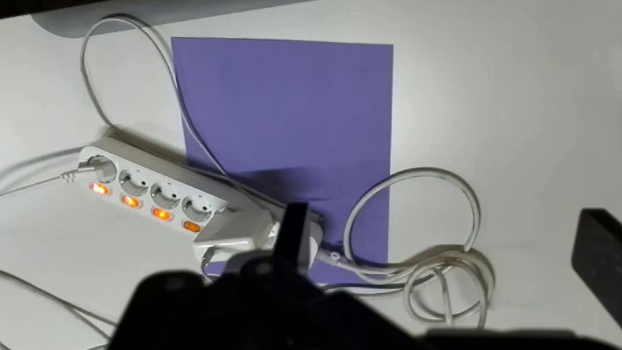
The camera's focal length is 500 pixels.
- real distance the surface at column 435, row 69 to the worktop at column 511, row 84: 0.085 m.
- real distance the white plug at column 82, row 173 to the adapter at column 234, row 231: 0.208 m.
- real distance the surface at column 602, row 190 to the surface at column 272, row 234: 0.389 m.
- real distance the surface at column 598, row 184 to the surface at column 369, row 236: 0.279 m.
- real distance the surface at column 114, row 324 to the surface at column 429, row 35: 0.641 m.
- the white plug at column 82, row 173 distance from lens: 0.621 m.
